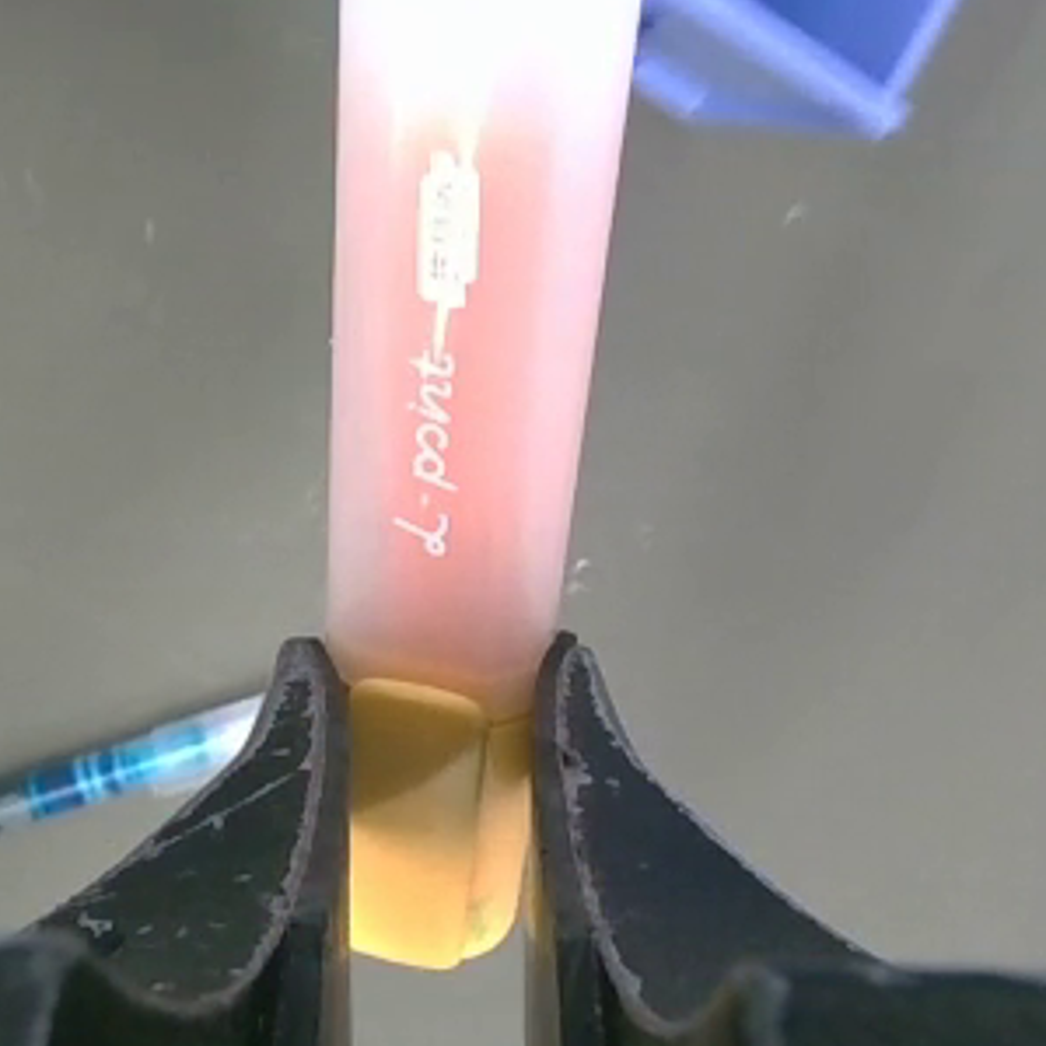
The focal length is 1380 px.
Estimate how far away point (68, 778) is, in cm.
27.3
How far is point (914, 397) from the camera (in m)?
0.293
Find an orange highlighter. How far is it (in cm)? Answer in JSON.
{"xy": [488, 12], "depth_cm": 10.1}
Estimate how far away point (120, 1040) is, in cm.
3.3
